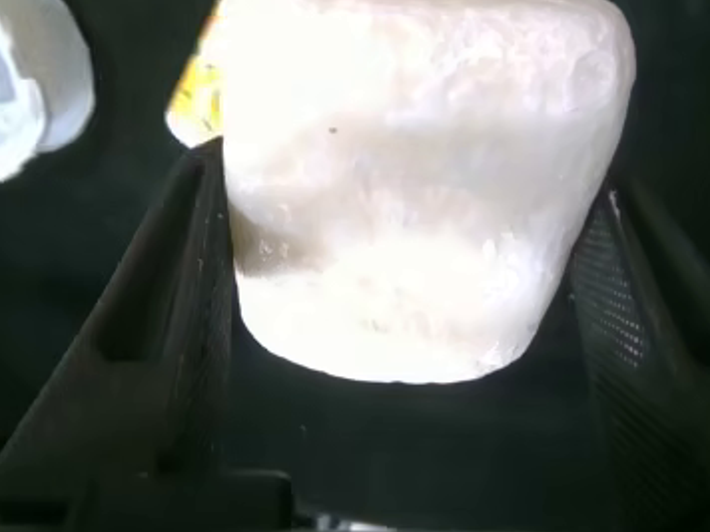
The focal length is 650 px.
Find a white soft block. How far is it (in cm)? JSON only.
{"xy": [427, 80], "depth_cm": 9.5}
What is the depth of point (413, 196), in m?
0.107
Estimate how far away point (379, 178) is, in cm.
10.5
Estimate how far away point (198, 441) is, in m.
0.090
